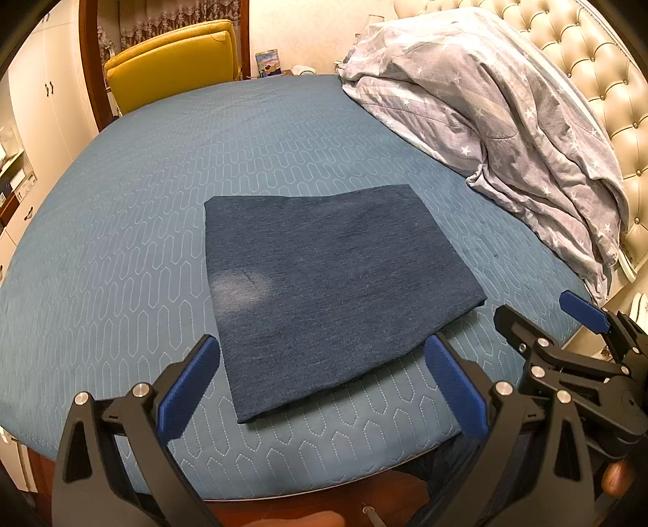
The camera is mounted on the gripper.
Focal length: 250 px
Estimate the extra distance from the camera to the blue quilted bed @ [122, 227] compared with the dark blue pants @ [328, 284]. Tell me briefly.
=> That's about 8.2 cm.
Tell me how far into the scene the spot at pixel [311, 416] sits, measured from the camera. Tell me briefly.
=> 21.5 cm from the camera.
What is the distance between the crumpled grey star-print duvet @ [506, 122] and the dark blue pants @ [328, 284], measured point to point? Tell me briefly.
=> I'd say 50.9 cm.
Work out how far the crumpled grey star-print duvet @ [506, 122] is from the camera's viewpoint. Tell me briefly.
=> Roughly 34.8 cm.
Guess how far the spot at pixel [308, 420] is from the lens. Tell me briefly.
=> Maybe 21.2 cm.
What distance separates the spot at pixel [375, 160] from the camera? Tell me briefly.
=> 52.2 cm from the camera.
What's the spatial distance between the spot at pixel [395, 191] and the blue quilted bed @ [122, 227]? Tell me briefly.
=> Close to 49.5 cm.
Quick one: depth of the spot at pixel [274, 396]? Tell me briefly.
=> It's 19.3 cm away.
